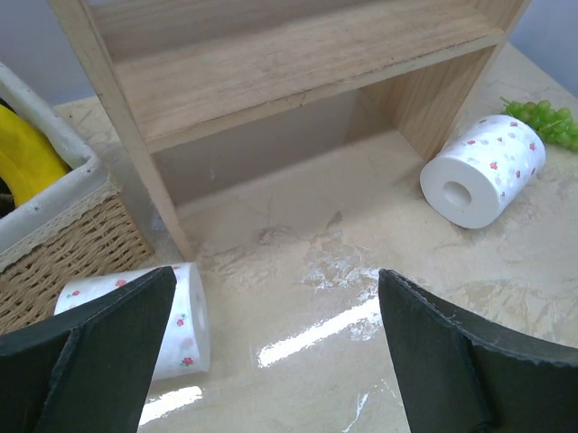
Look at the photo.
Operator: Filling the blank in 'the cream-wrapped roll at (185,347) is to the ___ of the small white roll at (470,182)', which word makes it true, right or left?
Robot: Left.
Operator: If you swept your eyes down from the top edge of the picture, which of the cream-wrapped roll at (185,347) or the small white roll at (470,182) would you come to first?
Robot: The small white roll.
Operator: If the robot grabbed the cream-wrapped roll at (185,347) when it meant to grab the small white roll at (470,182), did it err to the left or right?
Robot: Left.
